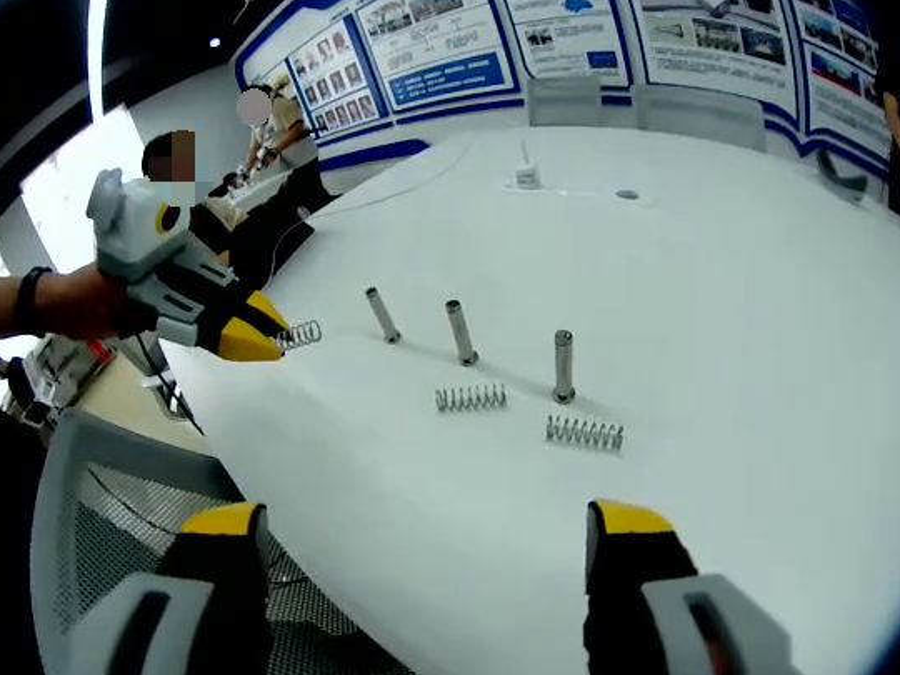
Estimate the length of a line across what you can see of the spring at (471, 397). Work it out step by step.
True span ~ 5.2 cm
Opposite edges: (435, 400), (505, 396)
Apparent span = sqrt((505 - 435)**2 + (400 - 396)**2) = 70 px
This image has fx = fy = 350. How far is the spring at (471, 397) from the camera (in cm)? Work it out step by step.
Depth = focal length * true span / apparent span = 350 * 5.2 / 70 = 26.0 cm
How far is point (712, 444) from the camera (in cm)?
16.7
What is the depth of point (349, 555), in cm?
19.1
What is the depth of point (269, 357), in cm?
23.1
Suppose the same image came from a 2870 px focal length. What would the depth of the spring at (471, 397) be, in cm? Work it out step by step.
Depth = focal length * true span / apparent span = 2870 * 5.2 / 70 = 213.2 cm
